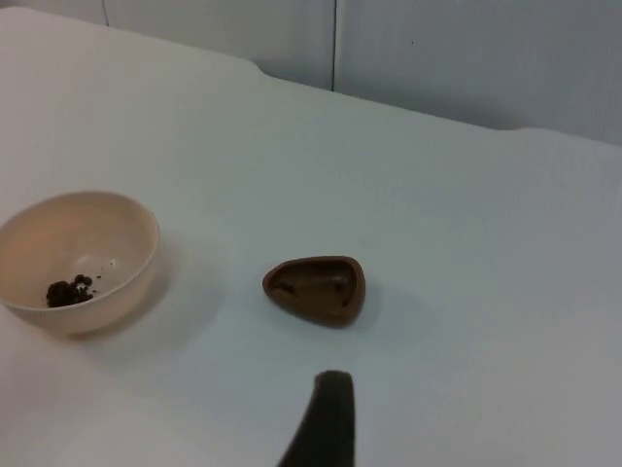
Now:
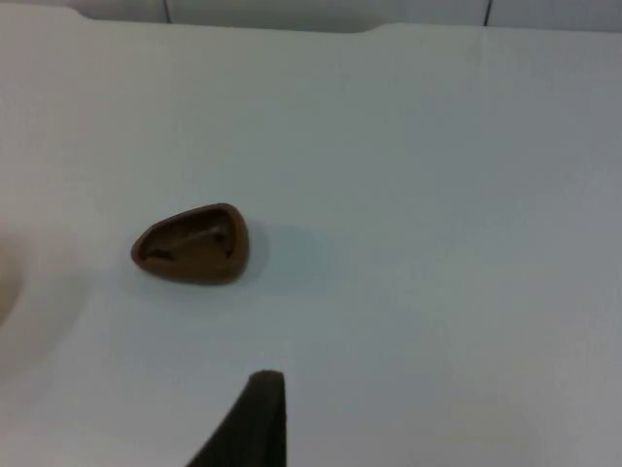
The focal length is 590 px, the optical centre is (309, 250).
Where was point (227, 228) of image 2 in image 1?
[349, 280]
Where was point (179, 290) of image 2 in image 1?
[295, 323]
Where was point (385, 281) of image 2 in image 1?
[483, 364]
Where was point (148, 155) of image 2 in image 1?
[294, 201]
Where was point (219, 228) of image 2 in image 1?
[341, 278]
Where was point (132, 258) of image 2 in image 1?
[263, 285]
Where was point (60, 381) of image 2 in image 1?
[182, 375]
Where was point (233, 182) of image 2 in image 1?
[362, 241]
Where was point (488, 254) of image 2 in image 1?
[590, 365]
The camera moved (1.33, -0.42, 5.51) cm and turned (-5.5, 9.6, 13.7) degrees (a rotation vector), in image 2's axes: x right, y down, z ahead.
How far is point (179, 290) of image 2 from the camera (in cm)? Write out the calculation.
In image 1: (295, 323)
Lens distortion: small
Corrected for the turn = (295, 323) rotated by (5.5, -9.6, -13.7) degrees = (207, 280)
Shift in x = 207 - 179 = 28 px
Pixels from centre = 207 - 309 = -102 px
Depth = (focal length × move right - pixels from centre × move ahead) / shift = (590 × 1.33 - (-102) × 5.51) / 28 = (784.7 - (-562.02)) / 28 = 1346.72 / 28 = 48.1 cm
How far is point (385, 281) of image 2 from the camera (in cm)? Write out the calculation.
In image 1: (483, 364)
Lens distortion: small
Corrected for the turn = (483, 364) rotated by (5.5, -9.6, -13.7) degrees = (393, 273)
Shift in x = 393 - 385 = 8 px, too small to triangulate
Estimated depth ≈ 48.0 cm
